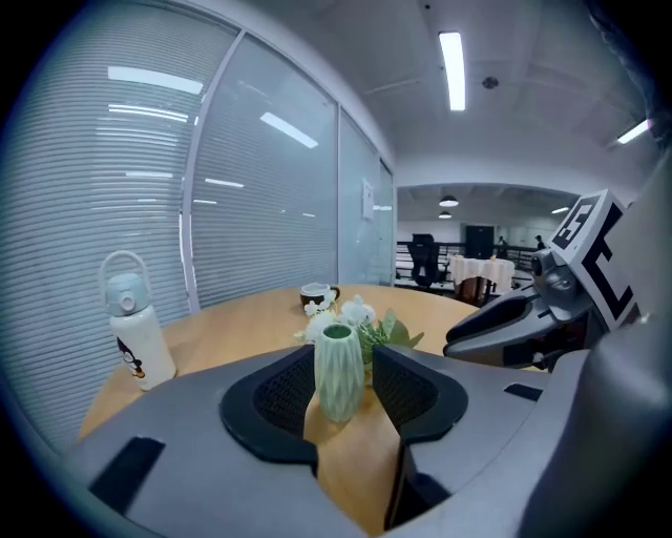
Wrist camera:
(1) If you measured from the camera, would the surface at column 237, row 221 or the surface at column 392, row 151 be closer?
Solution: The surface at column 237, row 221
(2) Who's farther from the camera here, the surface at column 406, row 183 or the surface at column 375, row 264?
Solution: The surface at column 406, row 183
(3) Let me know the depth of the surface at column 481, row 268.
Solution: 1.57 m
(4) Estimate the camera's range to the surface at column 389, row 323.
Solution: 0.23 m
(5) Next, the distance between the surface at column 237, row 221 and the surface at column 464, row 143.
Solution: 3.82 m
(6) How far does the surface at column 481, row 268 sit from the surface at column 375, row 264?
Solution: 1.40 m
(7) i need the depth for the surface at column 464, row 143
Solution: 2.05 m
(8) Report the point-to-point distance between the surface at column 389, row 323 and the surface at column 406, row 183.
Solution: 3.36 m
